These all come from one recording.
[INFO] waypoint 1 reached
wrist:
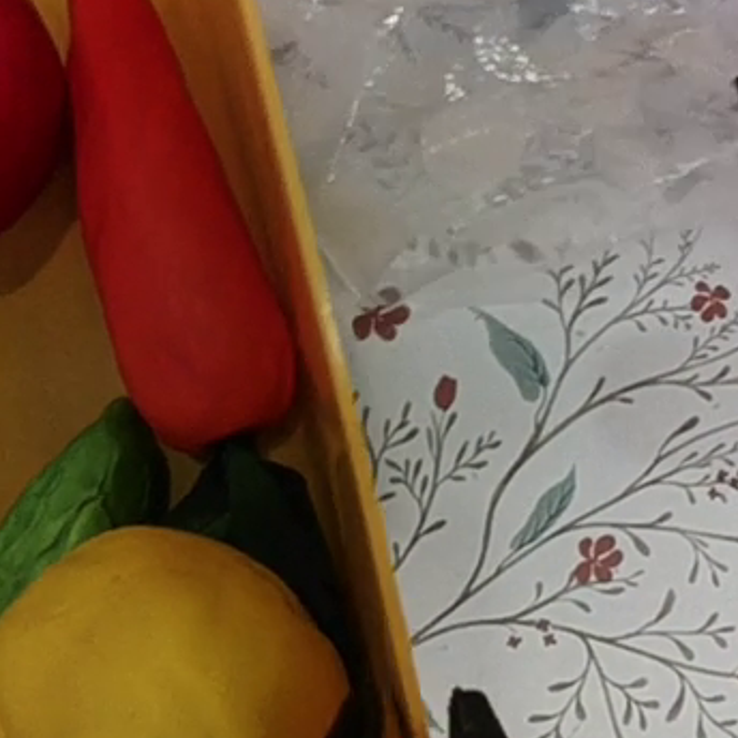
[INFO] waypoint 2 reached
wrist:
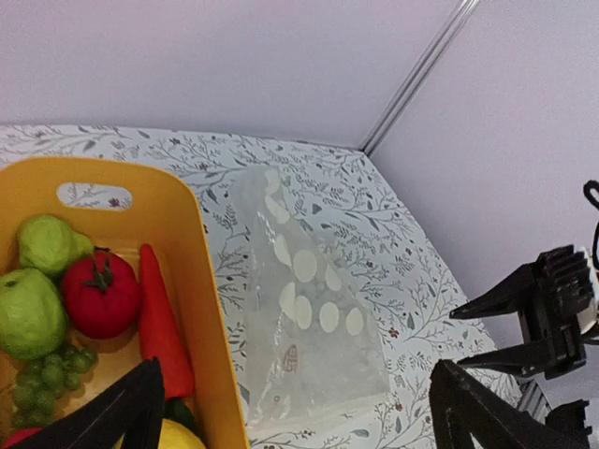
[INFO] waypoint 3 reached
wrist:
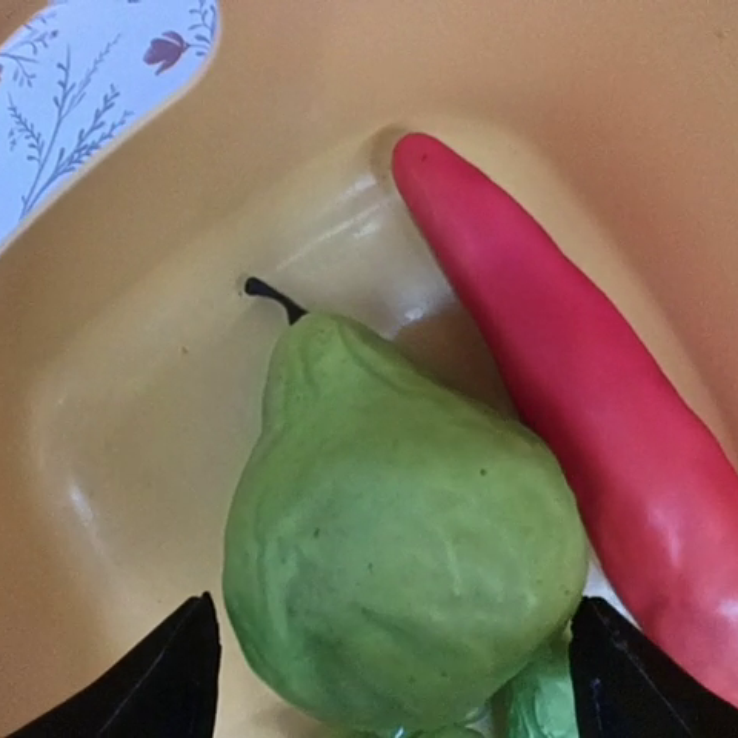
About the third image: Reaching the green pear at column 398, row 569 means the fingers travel 0.00 m to the right, 0.03 m up and 0.01 m back.
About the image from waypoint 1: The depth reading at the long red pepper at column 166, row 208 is 0.16 m.
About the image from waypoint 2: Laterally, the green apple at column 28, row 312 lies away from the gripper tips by 0.21 m to the left.
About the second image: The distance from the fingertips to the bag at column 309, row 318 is 0.31 m.
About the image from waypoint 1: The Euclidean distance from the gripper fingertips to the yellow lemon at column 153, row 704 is 0.04 m.
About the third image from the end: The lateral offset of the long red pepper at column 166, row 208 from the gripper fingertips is 0.06 m to the left.
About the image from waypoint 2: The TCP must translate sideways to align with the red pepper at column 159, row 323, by 0.13 m to the left.
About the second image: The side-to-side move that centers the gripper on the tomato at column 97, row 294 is 0.17 m to the left.
